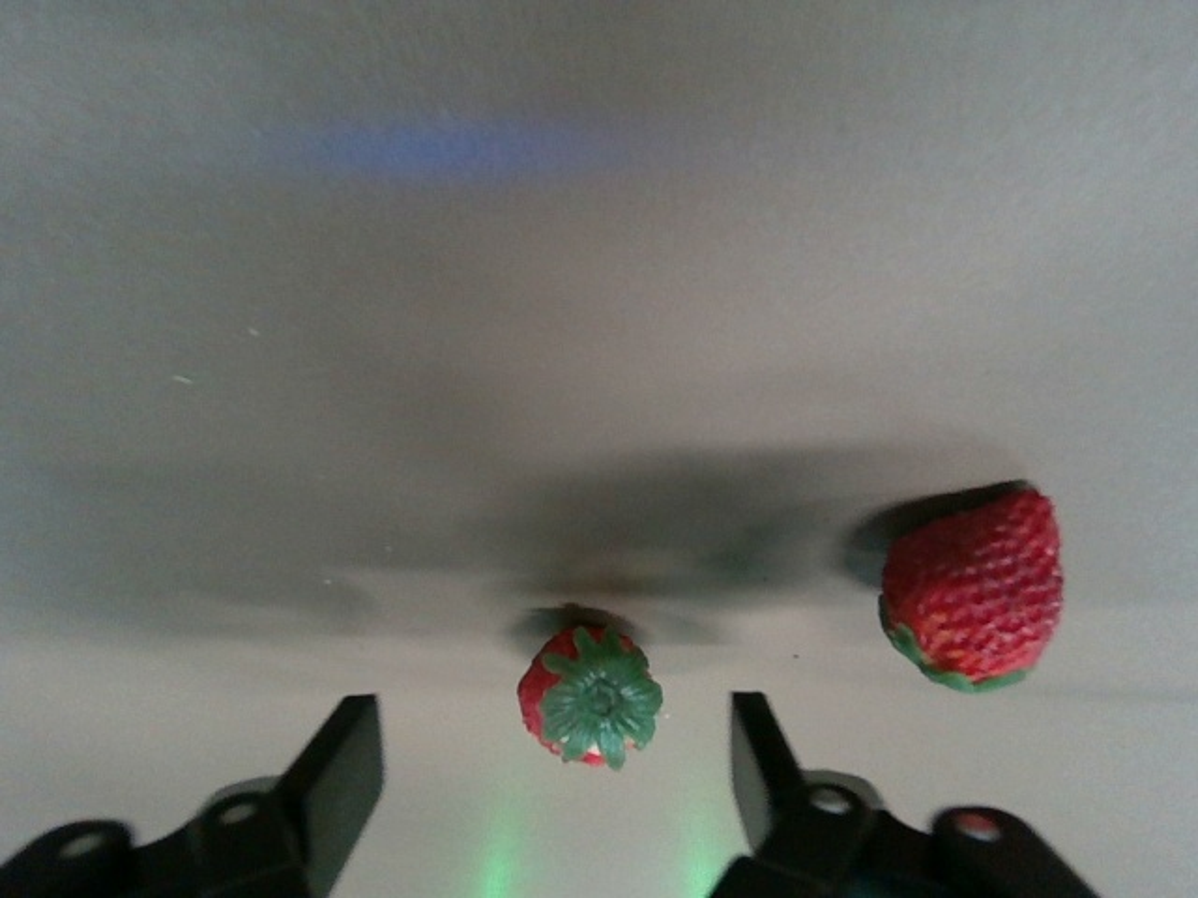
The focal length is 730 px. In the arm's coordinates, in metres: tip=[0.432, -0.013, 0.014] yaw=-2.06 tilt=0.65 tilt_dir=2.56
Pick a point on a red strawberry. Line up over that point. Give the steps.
Red strawberry: at (970, 580)
Going straight down, the gripper lands at: (556, 710)
Offset right in the picture ≈ 0.077 m
Offset up in the picture ≈ 0.049 m
Picture right, in the arm's axes = (cos(yaw), sin(yaw)) = (cos(-2.06), sin(-2.06)) = (-0.470, -0.883)
Picture up, in the arm's axes = (-sin(yaw), cos(yaw)) = (0.883, -0.470)
Move = offset right × picture right + offset up × picture up = 0.077 × (-0.470, -0.883) + 0.049 × (0.883, -0.470) = (0.007, -0.091) m
Target = tip + move = (0.432, -0.013) + (0.007, -0.091) = (0.439, -0.104) m
Length of the move = √(0.007² + (-0.091)²) = 0.091 m
Lined up before moving (within 0.02 m)? 0.091 ≥ 0.02, so no
